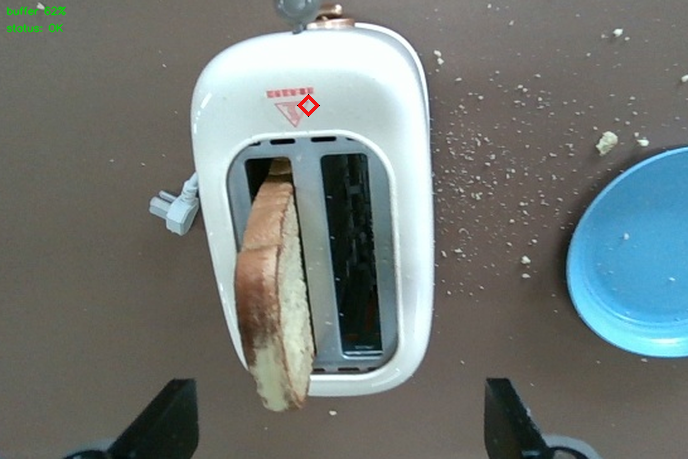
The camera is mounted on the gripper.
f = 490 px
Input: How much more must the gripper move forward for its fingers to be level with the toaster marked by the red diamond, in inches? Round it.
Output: 4
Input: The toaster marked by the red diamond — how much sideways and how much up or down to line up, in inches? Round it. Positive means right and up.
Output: [-1, +4]
